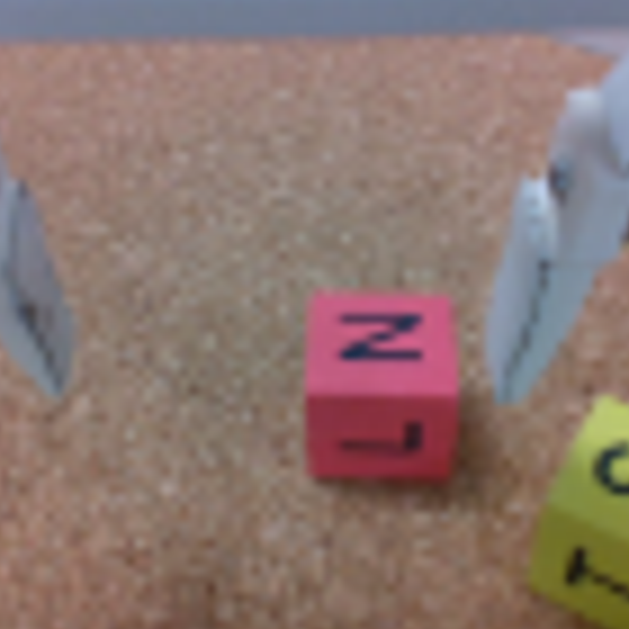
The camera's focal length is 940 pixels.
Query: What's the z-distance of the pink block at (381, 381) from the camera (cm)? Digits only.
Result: 21.4
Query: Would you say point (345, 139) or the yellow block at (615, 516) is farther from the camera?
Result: point (345, 139)
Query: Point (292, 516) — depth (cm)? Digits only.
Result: 23.3
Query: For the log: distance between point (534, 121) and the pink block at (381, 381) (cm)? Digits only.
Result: 16.9
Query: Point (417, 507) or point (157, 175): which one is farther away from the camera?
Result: point (157, 175)
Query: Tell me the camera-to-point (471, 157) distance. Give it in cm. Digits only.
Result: 33.3
